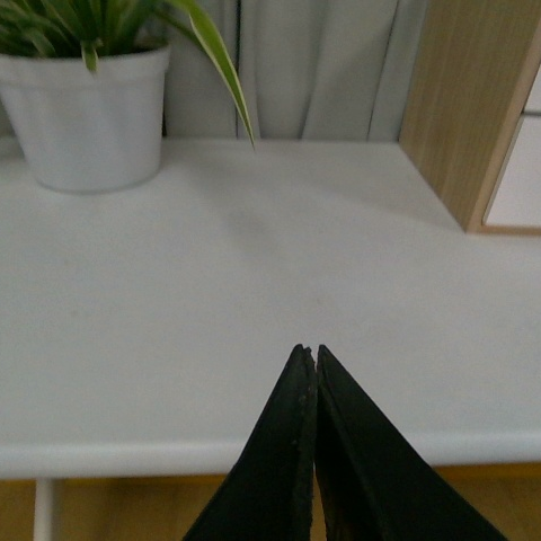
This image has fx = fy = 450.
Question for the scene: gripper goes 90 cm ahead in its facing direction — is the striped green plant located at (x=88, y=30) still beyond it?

no

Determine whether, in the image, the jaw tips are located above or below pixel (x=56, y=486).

above

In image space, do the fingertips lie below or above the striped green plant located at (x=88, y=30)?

below

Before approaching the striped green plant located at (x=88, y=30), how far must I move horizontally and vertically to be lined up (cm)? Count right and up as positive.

-16.1, +5.8

